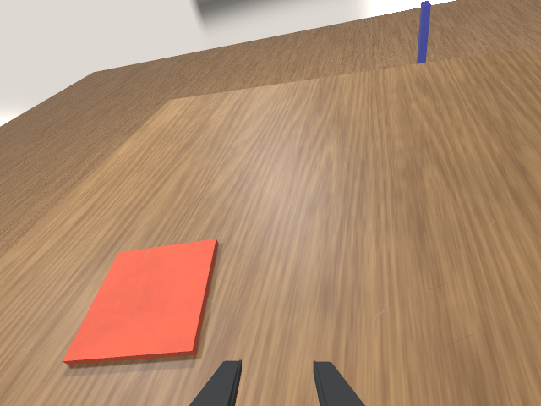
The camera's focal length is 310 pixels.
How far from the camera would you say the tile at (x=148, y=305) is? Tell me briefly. The distance from the camera to the tile at (x=148, y=305) is 0.243 m.
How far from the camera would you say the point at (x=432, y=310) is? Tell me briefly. The distance from the camera to the point at (x=432, y=310) is 0.197 m.
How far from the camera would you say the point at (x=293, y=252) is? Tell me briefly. The distance from the camera to the point at (x=293, y=252) is 0.259 m.
